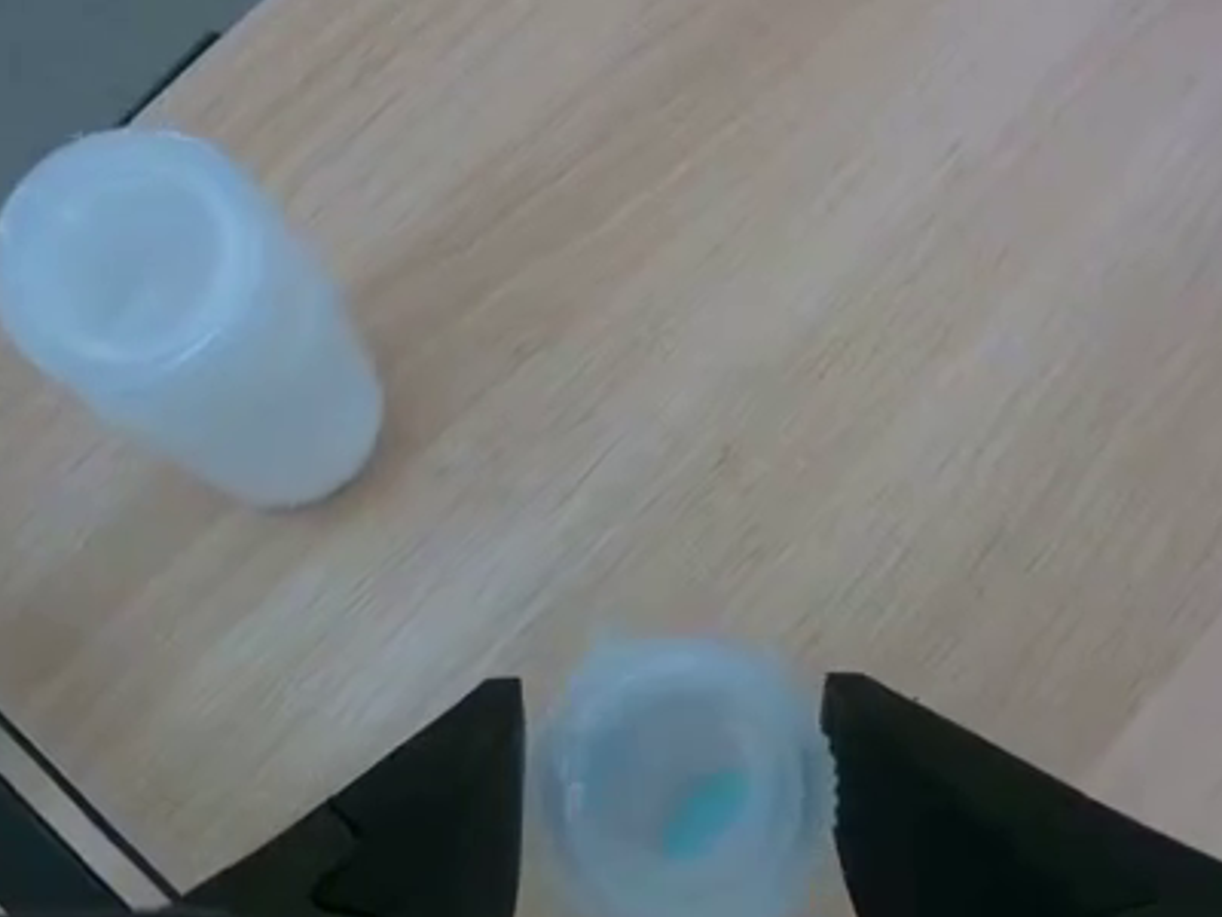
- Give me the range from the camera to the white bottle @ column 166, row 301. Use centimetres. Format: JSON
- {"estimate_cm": 10.5}
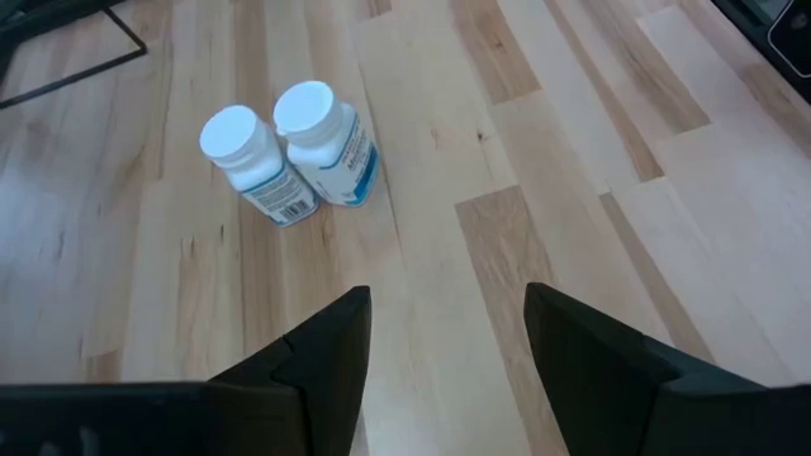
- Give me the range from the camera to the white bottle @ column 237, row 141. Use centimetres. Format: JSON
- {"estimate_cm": 24.4}
